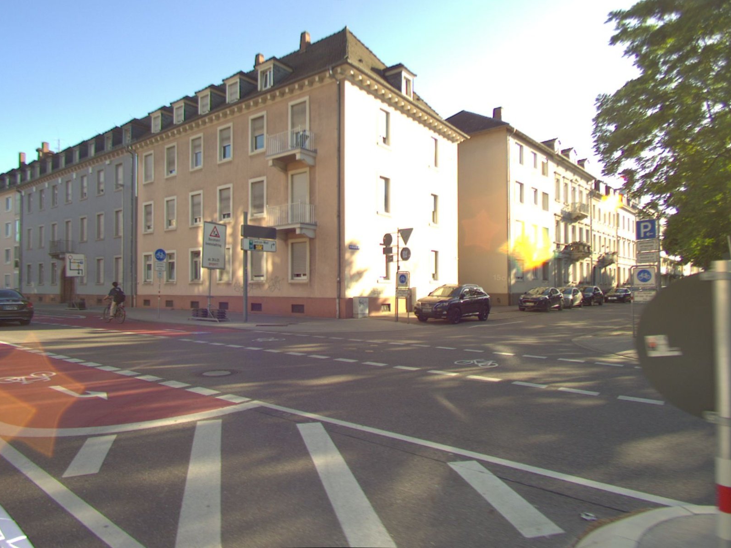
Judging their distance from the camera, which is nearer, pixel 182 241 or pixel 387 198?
pixel 387 198

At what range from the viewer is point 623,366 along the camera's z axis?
343 inches

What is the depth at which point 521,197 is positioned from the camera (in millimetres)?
37082

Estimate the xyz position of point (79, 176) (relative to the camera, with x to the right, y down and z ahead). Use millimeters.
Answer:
(-23804, -7873, 36645)

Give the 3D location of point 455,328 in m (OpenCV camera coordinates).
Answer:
(3.54, 2.08, 18.20)

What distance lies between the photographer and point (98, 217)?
114 feet

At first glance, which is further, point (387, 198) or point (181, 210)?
point (181, 210)

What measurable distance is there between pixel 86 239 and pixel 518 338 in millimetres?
34999

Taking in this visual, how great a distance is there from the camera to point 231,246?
25161 mm

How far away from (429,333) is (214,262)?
10.1m

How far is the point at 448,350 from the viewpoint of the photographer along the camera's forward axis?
10.5 metres

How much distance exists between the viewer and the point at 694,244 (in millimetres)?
24760

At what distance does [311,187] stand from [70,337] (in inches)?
480

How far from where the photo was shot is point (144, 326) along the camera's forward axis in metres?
17.5

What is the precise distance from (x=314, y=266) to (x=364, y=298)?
2829mm

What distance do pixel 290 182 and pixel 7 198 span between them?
41.2 m

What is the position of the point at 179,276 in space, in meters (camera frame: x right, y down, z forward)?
(-11.79, 0.12, 28.23)

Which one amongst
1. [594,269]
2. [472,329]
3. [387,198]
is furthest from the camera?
[594,269]

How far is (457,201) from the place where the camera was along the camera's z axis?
30.8 meters

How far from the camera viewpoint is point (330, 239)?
21.1 m

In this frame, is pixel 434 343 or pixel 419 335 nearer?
pixel 434 343

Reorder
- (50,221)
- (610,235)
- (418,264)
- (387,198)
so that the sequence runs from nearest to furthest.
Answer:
(387,198) < (418,264) < (50,221) < (610,235)

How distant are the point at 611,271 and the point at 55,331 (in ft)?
195
